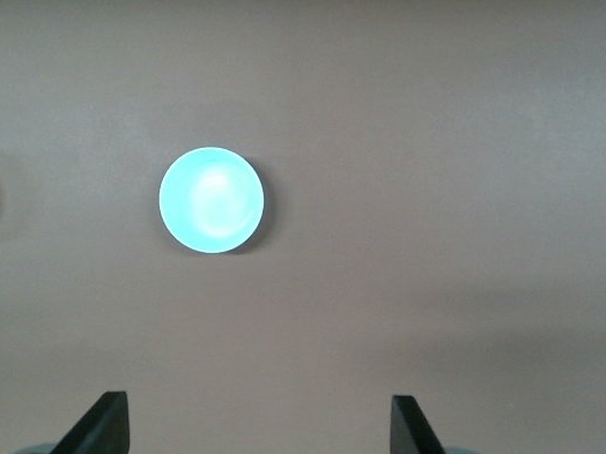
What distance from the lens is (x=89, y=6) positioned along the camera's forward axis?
0.534 metres

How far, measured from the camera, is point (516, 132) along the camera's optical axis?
536mm

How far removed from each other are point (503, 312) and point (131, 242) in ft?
1.529

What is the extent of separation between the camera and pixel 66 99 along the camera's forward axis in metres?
0.540

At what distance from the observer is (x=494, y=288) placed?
0.546 m

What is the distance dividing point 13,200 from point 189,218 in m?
0.226

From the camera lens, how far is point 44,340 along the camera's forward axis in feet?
1.825

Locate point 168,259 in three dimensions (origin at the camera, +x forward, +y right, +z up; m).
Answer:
(0.549, -0.167, -0.040)

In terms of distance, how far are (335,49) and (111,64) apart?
10.60 inches

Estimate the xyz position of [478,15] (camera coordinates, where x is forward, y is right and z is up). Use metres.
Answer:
(0.529, 0.203, 0.246)

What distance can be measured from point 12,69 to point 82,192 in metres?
0.170

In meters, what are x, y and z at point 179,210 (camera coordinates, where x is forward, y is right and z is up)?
(0.526, -0.146, 0.019)

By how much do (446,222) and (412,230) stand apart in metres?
0.043

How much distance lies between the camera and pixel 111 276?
55.1 centimetres

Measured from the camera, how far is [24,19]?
0.535m

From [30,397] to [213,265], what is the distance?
0.983 feet

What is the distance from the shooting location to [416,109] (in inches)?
21.09

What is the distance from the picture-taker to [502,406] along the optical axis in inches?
21.80
